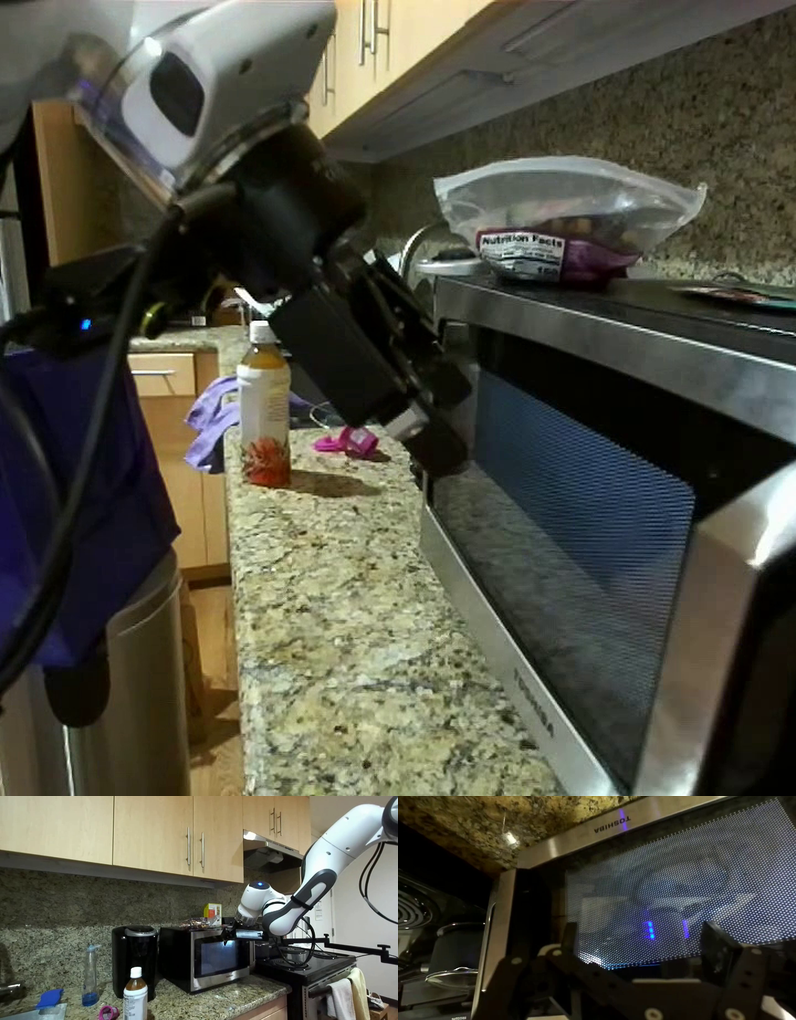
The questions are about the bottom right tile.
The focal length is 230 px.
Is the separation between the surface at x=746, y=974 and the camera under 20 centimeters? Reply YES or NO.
YES
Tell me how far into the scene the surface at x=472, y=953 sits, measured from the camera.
45.7 centimeters
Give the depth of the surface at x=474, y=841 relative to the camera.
35.5 centimeters
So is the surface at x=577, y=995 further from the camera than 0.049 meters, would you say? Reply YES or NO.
YES
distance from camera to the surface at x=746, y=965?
9.9 centimeters
